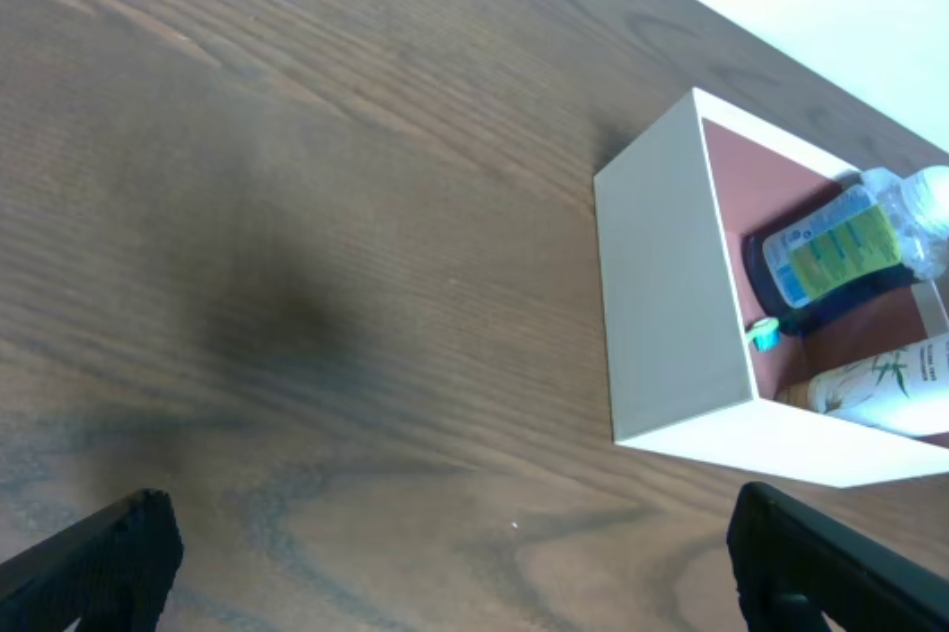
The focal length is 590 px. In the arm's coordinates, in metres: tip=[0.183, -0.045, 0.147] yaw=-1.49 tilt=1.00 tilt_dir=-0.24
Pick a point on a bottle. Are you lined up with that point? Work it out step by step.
Bottle: pixel (827, 257)
Spot straight below the gripper: (254, 563)
Offset right in the image ≈ 0.322 m
Offset up in the image ≈ 0.189 m
Image right, in the arm's axes = (cos(yaw), sin(yaw)) = (cos(-1.49), sin(-1.49)) = (0.081, -0.997)
Image up, in the arm's axes = (-sin(yaw), cos(yaw)) = (0.997, 0.081)
Move = offset right · image right + offset up · image up = 0.322 · (0.081, -0.997) + 0.189 · (0.997, 0.081) = (0.215, -0.306) m
Goal = tip + move = (0.183, -0.045) + (0.215, -0.306) = (0.398, -0.351) m
Distance to move = √(0.215² + (-0.306)²) = 0.374 m
Lined up (within 0.02 m)? 0.374 ≥ 0.02, so no
